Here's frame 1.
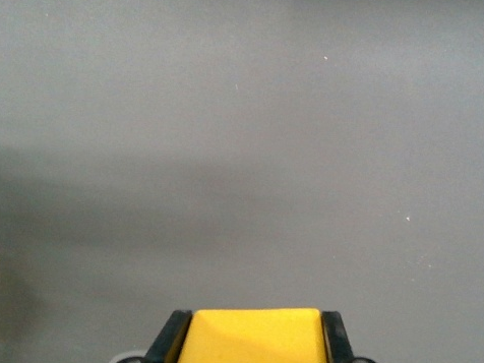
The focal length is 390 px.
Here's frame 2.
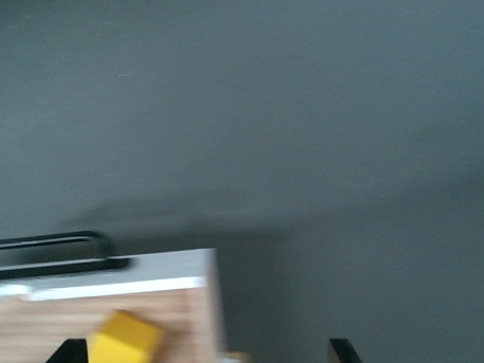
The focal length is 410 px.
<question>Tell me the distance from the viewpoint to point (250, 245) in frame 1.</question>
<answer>around 62.1 cm</answer>
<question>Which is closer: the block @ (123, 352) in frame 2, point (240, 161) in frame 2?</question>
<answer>the block @ (123, 352) in frame 2</answer>
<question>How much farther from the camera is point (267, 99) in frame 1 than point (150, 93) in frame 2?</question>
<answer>9.9 cm</answer>
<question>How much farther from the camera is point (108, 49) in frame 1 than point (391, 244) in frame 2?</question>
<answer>9.1 cm</answer>
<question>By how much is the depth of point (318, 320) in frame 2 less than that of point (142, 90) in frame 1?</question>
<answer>8.0 cm</answer>
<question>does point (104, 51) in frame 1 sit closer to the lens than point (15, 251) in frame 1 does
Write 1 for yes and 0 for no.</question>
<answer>1</answer>
